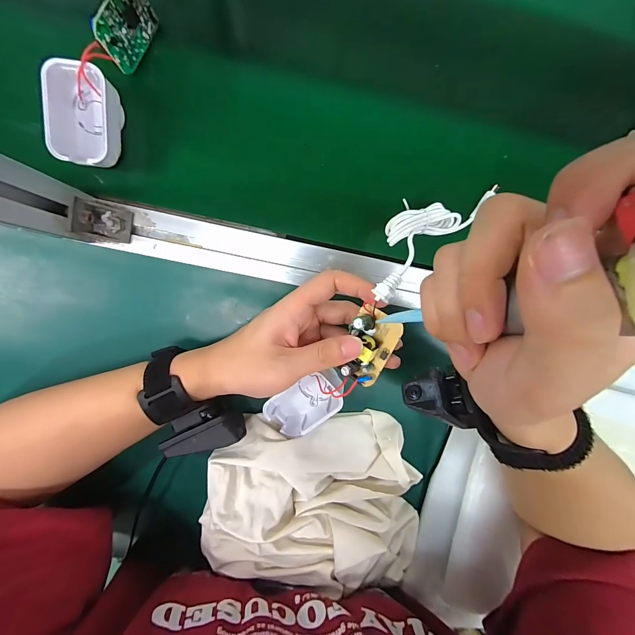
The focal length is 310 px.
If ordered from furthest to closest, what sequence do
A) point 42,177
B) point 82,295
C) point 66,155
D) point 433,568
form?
point 433,568 > point 82,295 > point 66,155 > point 42,177

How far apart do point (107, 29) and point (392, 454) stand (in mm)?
412

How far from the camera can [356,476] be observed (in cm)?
29.4

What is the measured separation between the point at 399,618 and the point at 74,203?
1.392 feet

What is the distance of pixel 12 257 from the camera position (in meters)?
0.271

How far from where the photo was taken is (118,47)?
24.5 centimetres

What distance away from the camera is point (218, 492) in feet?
0.850

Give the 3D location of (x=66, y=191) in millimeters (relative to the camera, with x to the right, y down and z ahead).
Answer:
(-189, -95, 235)

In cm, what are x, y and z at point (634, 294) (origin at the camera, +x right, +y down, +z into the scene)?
(8.4, -0.6, 8.3)

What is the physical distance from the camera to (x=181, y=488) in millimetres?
314

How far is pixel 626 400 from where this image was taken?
1.033ft

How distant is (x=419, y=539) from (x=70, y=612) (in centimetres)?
28.8

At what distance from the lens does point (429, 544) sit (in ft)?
1.036

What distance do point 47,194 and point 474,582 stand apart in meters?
0.499

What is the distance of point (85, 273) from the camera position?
28.2 centimetres

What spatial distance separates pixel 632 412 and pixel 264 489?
365 millimetres

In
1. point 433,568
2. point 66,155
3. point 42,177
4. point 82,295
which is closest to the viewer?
point 42,177

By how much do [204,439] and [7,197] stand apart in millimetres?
214

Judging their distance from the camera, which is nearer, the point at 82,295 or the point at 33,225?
the point at 33,225

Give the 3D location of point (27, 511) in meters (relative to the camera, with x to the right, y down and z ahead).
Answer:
(-0.199, 0.133, 0.214)

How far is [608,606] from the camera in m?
0.210

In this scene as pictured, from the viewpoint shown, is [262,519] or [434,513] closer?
[262,519]

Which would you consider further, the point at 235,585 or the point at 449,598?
the point at 449,598
